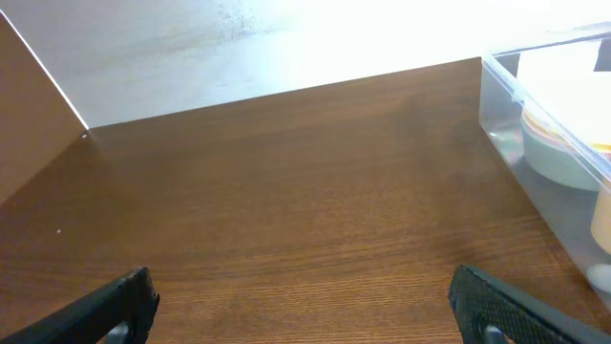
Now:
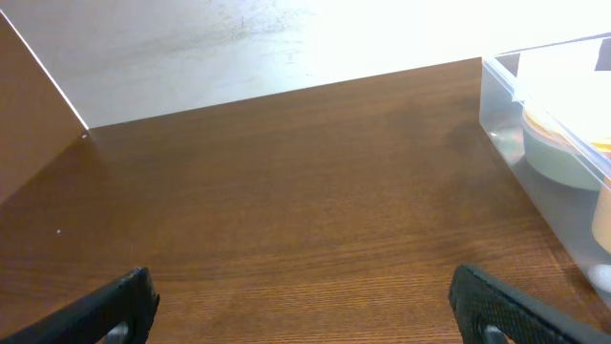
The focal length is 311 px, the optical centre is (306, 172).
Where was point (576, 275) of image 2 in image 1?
[575, 275]
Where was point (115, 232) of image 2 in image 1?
[116, 232]
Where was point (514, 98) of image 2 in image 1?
[513, 99]
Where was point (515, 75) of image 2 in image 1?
[514, 75]
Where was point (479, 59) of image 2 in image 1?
[479, 59]
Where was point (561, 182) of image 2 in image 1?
[561, 182]
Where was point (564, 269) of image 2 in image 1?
[563, 269]
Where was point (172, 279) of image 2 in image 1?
[172, 279]
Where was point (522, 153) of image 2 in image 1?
[522, 153]
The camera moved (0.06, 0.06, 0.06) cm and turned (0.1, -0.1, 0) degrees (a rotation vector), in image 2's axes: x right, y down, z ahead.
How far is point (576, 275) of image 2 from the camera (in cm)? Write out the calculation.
In image 1: (575, 275)
Lens distortion: small
With the camera's turn undone = (575, 275) rotated by (-0.1, 0.1, 0) degrees = (576, 276)
Shift in y = 276 - 275 = 1 px, too small to triangulate
Estimated depth ~ 23.2 cm
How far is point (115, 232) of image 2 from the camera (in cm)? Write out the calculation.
In image 1: (116, 232)
Lens distortion: small
With the camera's turn undone = (116, 232) rotated by (-0.1, 0.1, 0) degrees = (117, 232)
Shift in x = 117 - 115 = 2 px, too small to triangulate
Estimated depth ~ 37.9 cm
